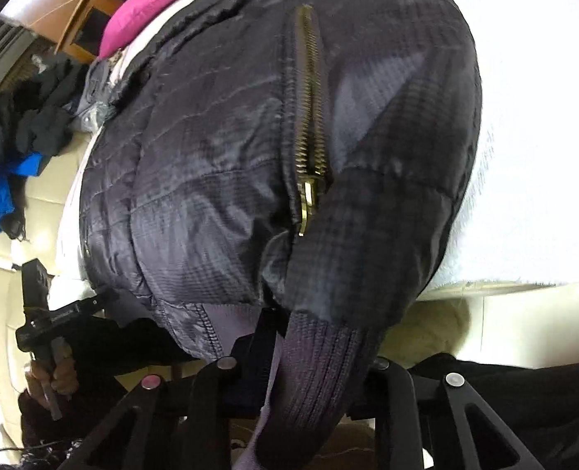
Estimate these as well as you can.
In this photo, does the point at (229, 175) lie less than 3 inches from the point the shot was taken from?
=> nope
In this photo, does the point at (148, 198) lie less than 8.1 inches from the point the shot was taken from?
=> yep
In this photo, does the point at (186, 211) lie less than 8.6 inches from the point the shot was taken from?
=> yep
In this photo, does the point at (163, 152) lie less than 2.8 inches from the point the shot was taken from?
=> nope
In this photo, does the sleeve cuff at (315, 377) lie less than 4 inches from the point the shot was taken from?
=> yep
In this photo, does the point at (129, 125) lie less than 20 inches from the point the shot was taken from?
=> yep
